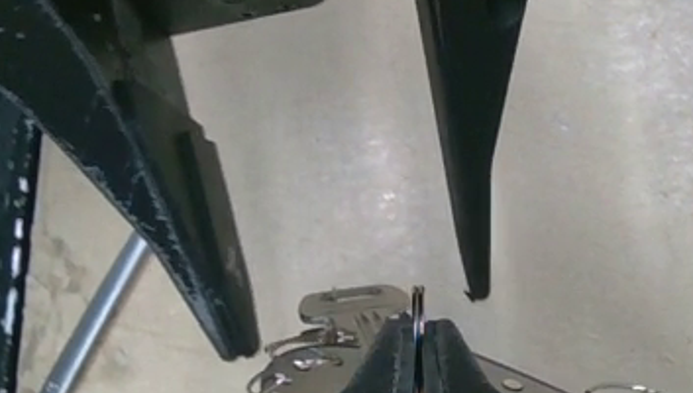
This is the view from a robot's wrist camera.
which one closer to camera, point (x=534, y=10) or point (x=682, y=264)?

point (x=682, y=264)

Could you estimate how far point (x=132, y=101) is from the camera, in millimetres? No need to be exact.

160 mm

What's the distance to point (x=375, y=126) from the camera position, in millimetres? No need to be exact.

331 mm

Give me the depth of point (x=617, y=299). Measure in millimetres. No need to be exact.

275 mm

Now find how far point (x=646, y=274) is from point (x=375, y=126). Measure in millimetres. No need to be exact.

117 mm

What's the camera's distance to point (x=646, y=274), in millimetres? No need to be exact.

273 mm

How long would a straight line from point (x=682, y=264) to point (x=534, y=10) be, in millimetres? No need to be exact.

109 mm

